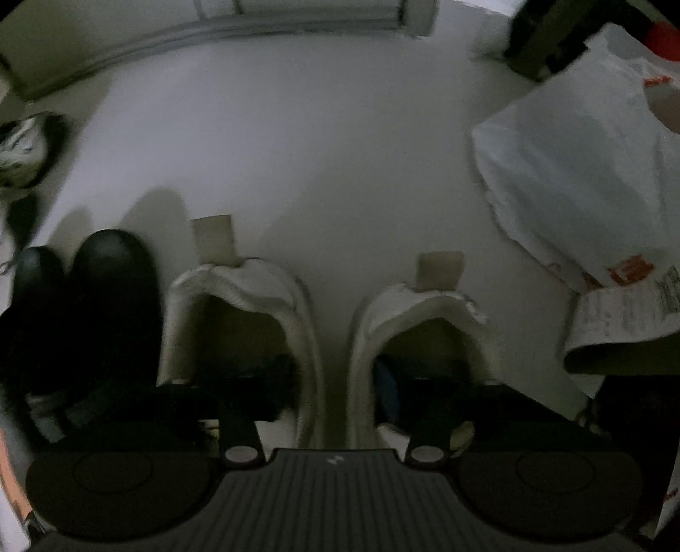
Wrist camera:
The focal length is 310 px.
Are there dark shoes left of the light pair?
Yes, there are.

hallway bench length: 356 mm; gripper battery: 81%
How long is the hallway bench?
The hallway bench is 356 mm long.

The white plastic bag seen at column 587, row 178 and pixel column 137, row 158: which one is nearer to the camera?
the white plastic bag seen at column 587, row 178

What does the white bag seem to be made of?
The white bag seems to be made of thin plastic.

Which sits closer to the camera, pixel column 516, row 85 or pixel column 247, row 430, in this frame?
pixel column 247, row 430

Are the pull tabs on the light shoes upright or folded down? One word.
Upright

